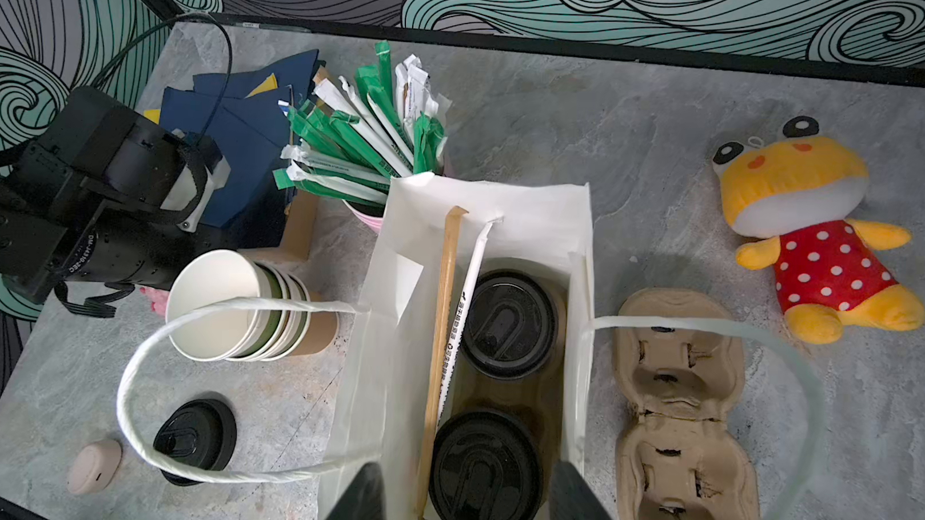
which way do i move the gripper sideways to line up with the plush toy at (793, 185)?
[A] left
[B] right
B
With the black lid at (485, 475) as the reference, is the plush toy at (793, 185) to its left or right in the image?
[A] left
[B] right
B
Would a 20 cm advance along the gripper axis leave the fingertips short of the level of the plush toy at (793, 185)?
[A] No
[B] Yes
B
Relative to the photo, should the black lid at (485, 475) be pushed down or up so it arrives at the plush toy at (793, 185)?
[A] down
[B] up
B
